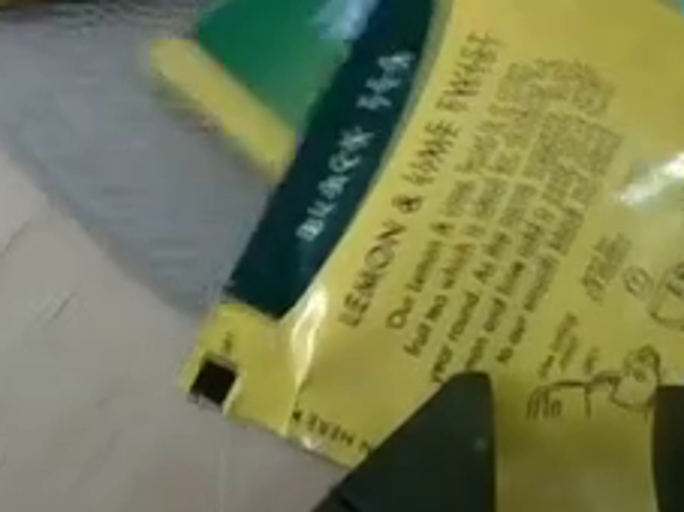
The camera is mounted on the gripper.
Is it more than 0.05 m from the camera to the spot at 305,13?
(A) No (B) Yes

(B)

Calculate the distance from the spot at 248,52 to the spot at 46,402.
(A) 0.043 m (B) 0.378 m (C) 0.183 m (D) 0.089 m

(A)

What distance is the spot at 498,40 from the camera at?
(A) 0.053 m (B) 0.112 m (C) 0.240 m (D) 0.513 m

(B)

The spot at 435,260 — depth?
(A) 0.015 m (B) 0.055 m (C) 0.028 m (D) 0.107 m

(D)

